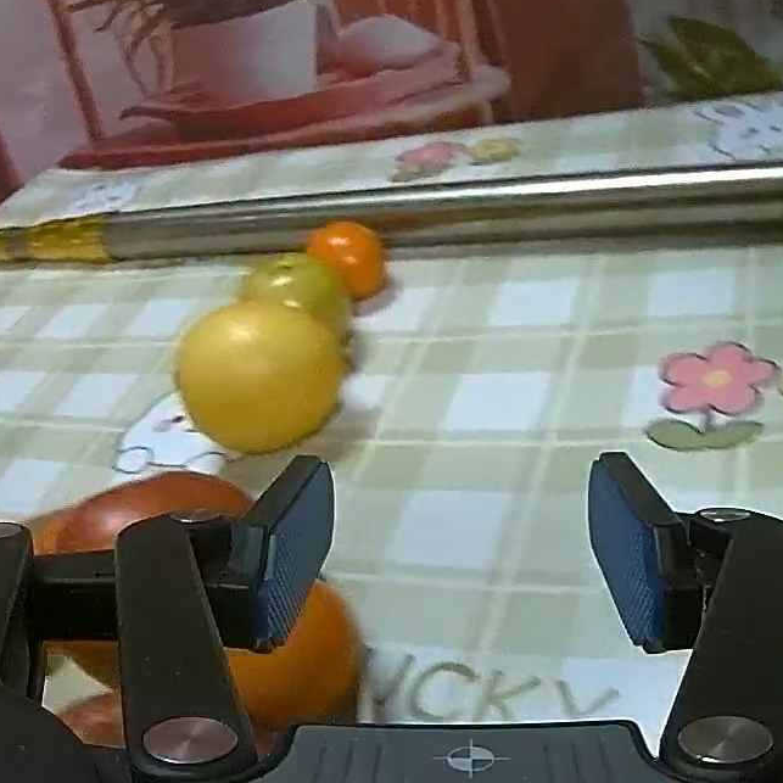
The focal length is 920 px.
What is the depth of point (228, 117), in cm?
83.8
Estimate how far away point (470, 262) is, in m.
0.427
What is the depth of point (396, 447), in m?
0.326
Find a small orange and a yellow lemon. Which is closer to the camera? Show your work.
Small orange: at (350, 247), depth ≈ 41.1 cm
Yellow lemon: at (261, 368), depth ≈ 31.6 cm
Compare the depths: 31.6 < 41.1
Answer: yellow lemon
